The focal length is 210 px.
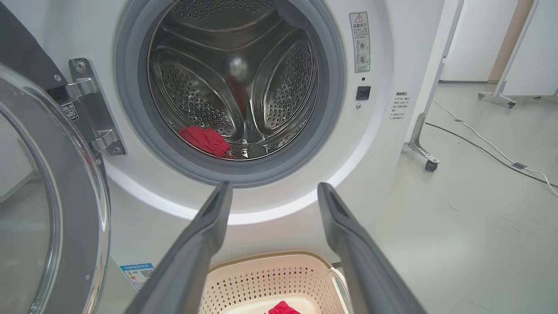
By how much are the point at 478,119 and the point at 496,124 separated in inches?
4.52

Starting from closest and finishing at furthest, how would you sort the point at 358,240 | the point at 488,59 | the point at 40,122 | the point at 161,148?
the point at 358,240 < the point at 40,122 < the point at 161,148 < the point at 488,59

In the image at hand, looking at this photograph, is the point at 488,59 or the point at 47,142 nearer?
the point at 47,142

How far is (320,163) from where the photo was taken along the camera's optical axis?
38.1 cm

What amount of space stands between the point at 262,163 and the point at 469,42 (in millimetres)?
3169

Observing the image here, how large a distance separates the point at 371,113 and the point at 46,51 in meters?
0.44

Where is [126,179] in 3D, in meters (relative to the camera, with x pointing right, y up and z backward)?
(-0.238, -0.038, -0.329)

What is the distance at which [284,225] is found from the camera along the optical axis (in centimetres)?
41.6

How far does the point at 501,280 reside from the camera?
50.8cm

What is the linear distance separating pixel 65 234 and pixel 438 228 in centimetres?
87.1

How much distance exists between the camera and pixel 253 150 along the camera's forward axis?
0.43m

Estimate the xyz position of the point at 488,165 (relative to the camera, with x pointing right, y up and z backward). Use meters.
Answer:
(1.017, -0.047, -0.988)

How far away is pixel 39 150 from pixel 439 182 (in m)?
1.13

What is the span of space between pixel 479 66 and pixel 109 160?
347.6 cm

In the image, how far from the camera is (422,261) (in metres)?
0.56

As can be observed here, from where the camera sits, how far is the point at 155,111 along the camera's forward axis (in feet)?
1.06

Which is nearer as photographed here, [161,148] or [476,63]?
[161,148]

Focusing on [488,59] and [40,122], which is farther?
[488,59]

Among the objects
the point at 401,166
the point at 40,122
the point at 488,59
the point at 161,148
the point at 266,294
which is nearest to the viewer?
the point at 40,122

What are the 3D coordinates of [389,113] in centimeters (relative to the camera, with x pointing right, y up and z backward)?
(17.5, 6.6, -33.2)

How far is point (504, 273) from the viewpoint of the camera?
526mm

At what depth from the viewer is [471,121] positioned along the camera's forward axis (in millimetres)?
1503

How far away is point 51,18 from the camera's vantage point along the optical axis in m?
0.22
